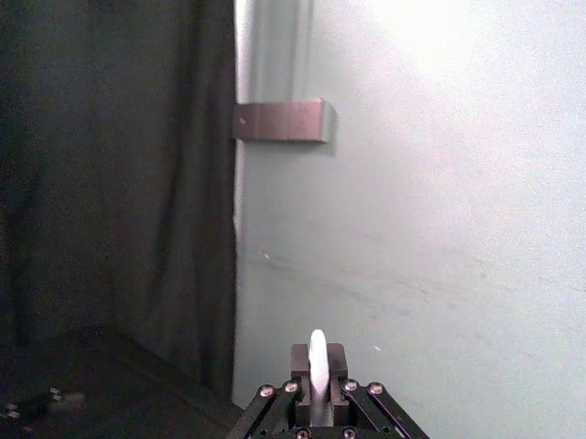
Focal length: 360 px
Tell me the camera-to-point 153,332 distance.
approx. 94.6 cm
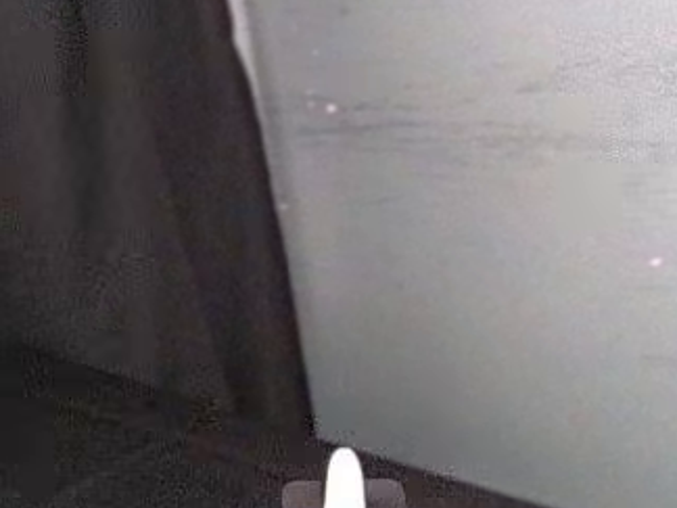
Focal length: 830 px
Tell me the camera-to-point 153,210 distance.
approx. 90.7 cm
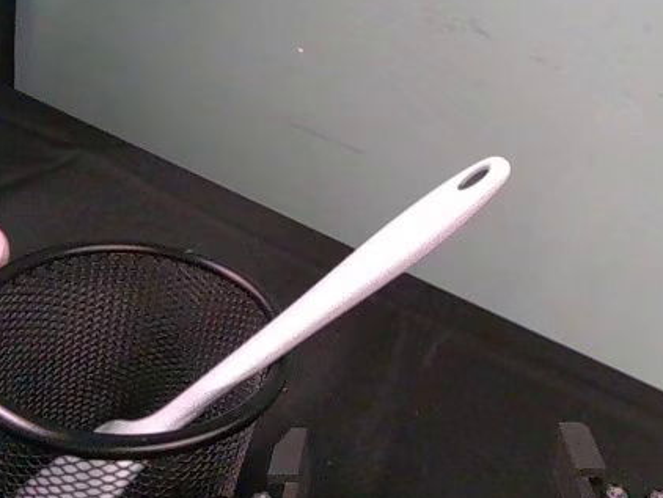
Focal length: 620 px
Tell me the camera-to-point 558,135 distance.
approx. 65.7 cm
